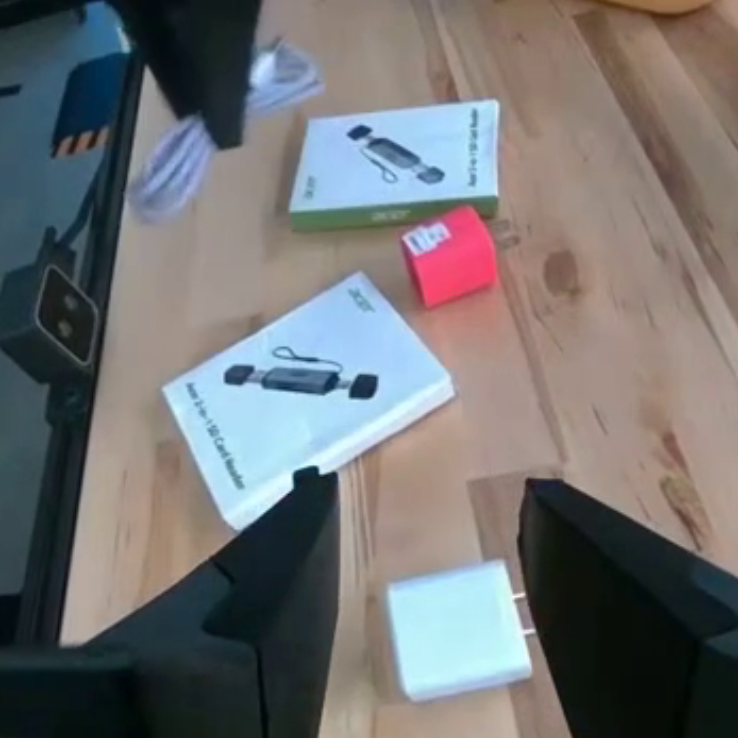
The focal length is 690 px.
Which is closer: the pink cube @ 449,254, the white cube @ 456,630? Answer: For the pink cube @ 449,254 versus the white cube @ 456,630, closer to the camera is the white cube.
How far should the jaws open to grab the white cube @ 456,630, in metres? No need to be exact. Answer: The estimated width of the white cube @ 456,630 is 0.04m.
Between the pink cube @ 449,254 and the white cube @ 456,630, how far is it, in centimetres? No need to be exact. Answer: The actual distance between the white cube @ 456,630 and the pink cube @ 449,254 is close to 17cm.
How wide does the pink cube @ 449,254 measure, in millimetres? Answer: The span of the pink cube @ 449,254 from edge to edge is 41mm.
